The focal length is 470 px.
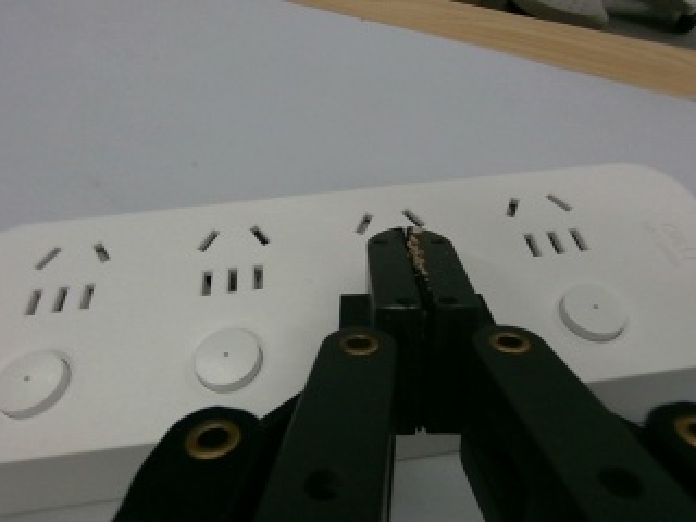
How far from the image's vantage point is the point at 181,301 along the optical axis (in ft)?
0.38

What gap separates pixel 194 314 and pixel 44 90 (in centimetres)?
21.0

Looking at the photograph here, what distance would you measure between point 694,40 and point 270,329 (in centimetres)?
204.7

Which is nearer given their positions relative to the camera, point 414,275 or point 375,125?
point 414,275

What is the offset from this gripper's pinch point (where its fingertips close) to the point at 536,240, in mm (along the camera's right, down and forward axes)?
(37, -14, 12)

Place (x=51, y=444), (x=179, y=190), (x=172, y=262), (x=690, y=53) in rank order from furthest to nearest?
(x=690, y=53)
(x=179, y=190)
(x=172, y=262)
(x=51, y=444)

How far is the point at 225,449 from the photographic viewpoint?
2.25 inches

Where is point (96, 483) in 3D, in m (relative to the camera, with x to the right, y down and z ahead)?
(-0.056, 0.049, 0.106)

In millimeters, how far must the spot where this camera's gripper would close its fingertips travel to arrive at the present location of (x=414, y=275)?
22

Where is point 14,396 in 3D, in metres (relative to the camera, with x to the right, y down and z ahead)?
(-0.069, 0.028, 0.100)

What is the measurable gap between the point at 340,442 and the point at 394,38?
0.865ft

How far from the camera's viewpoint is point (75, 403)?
0.326 feet

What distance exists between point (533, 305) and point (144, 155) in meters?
0.17

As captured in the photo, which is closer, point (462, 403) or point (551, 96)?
point (462, 403)

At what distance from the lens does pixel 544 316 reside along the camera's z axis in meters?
0.11

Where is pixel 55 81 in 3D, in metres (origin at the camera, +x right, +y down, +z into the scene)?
(-0.156, -0.096, 0.256)

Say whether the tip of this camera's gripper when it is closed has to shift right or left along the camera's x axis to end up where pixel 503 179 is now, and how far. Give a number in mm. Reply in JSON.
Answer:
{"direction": "right", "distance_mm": 34}

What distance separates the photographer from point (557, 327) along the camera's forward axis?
0.349 feet

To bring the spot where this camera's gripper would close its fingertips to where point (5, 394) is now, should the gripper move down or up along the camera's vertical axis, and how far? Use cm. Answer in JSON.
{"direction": "down", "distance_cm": 1.9}

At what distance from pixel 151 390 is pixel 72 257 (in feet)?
0.16

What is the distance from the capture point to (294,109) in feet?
0.75

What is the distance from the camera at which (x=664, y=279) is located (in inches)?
4.49

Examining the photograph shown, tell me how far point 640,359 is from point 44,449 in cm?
12.4

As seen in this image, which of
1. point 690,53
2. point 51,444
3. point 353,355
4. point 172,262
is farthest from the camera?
point 690,53

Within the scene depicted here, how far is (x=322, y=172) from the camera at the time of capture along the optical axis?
197 millimetres

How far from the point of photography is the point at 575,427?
53mm
